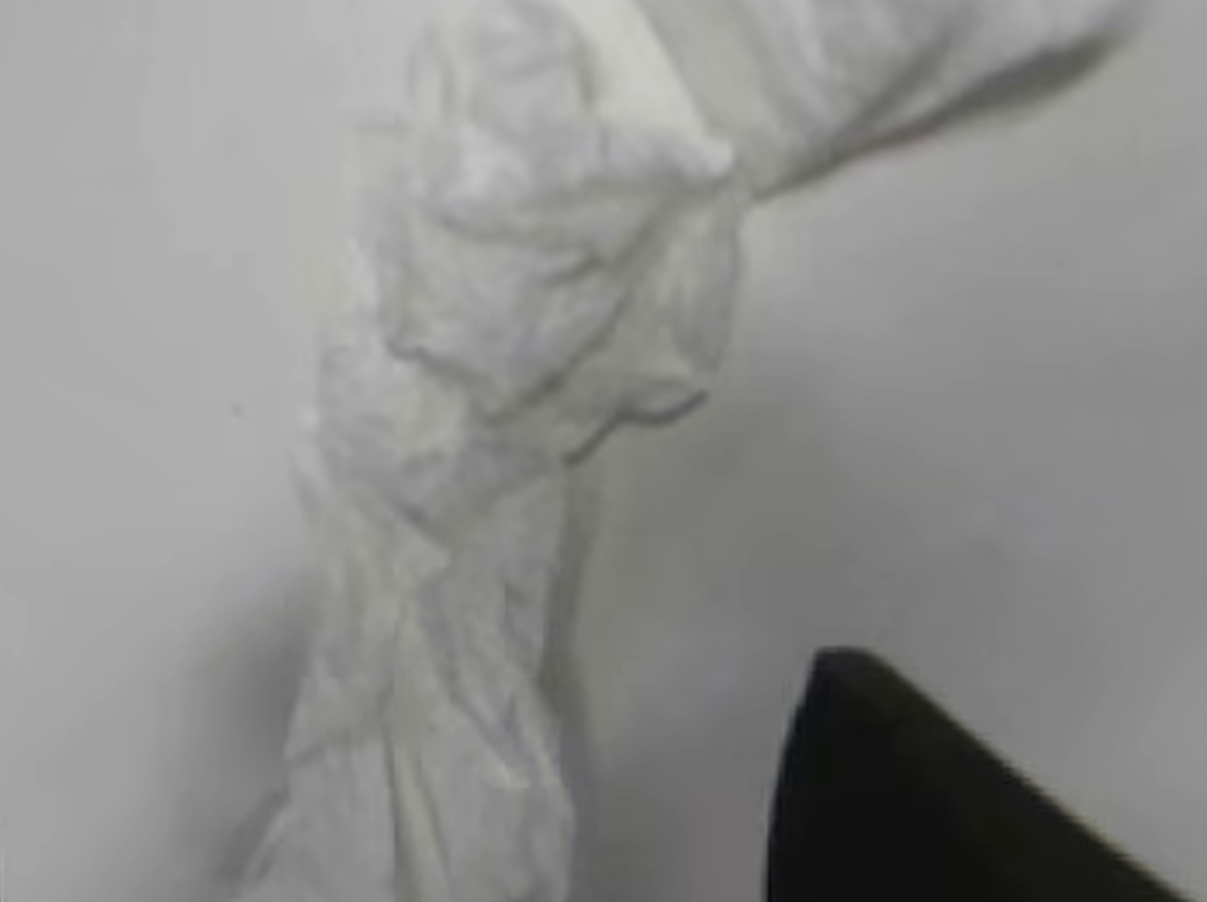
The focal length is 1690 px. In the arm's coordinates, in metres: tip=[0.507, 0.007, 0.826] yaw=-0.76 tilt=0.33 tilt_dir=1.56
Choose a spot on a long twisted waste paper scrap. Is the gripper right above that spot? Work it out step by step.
Long twisted waste paper scrap: pixel (478, 616)
Spot straight below the gripper: (466, 655)
Error right in the image: about 0.001 m
Error up in the image: about 0.004 m
Image right, in the arm's axes = (cos(yaw), sin(yaw)) = (cos(-0.76), sin(-0.76)) = (0.725, -0.689)
Image up, in the arm's axes = (-sin(yaw), cos(yaw)) = (0.689, 0.725)
Move = error right * image right + error up * image up = 0.001 * (0.725, -0.689) + 0.004 * (0.689, 0.725) = (0.003, 0.002) m
New position = tip + move = (0.507, 0.007) + (0.003, 0.002) = (0.510, 0.009) m
Length of the move = sqrt(0.003^2 + 0.002^2) = 0.004 m
Lined up (within 0.02 m)? 0.004 < 0.02, so yes
